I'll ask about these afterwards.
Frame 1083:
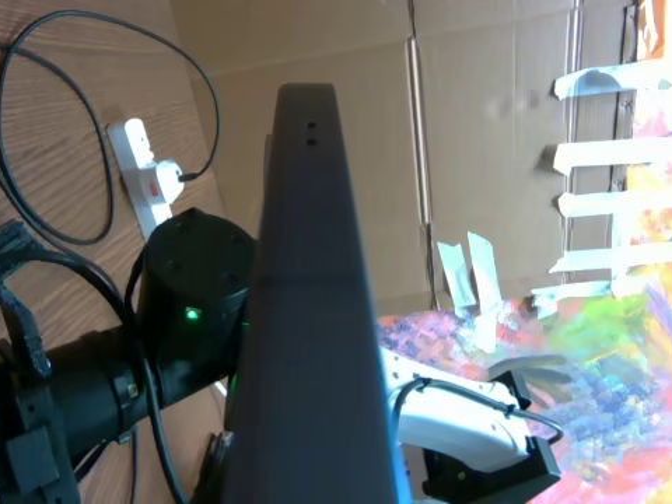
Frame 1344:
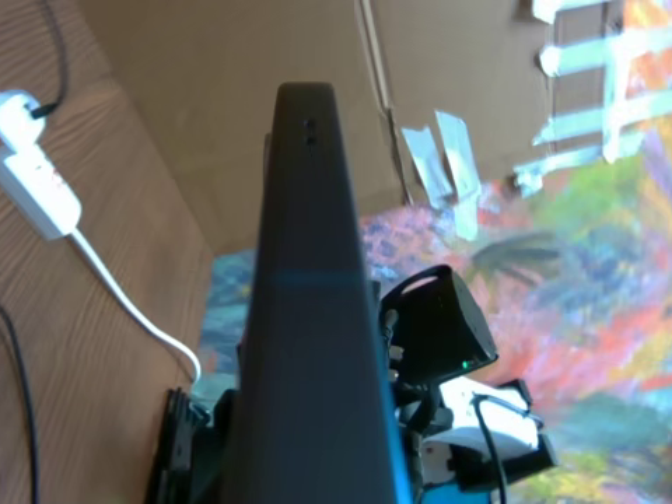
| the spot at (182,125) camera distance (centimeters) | 83.9 |
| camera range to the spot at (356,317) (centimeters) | 6.1 |
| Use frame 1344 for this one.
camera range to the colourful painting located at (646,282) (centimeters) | 123.2 |
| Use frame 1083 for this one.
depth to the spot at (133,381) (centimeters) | 23.8 |
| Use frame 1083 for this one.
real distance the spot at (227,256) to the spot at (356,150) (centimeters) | 76.7 |
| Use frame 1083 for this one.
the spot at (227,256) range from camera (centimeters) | 23.0 |
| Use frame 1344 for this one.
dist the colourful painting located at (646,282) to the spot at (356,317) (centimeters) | 142.6 |
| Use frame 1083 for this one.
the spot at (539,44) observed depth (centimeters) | 89.1 |
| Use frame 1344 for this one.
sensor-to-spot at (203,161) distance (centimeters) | 88.6 |
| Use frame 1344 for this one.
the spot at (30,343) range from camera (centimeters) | 41.9 |
